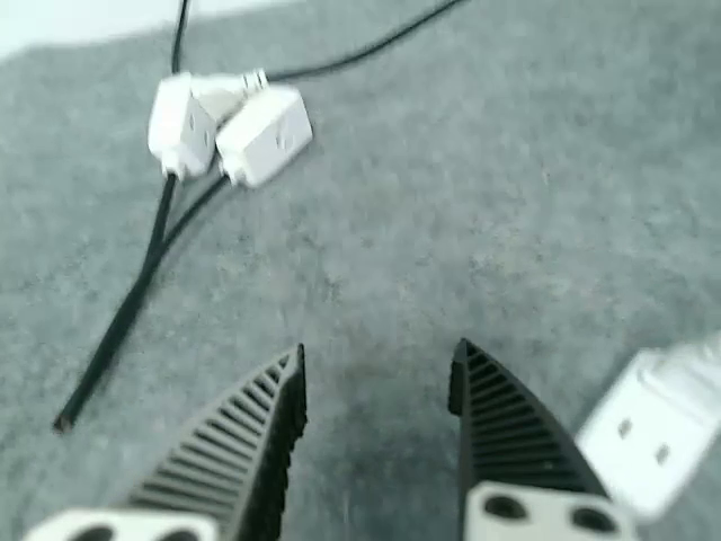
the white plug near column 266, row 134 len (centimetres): 5.5
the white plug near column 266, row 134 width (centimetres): 3.4
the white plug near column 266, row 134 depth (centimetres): 24.8
